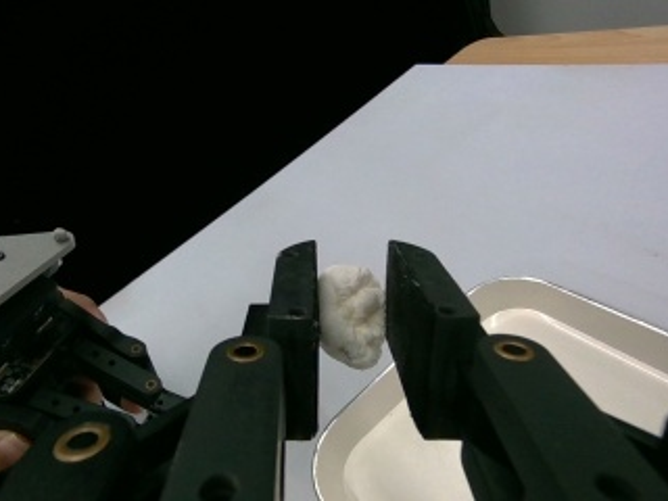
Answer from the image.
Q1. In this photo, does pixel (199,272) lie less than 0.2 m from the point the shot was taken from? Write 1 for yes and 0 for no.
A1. 0

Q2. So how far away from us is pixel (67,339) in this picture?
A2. 216 mm

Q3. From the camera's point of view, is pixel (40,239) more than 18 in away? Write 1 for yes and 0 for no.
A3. 0

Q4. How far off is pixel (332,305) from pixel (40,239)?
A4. 156 mm

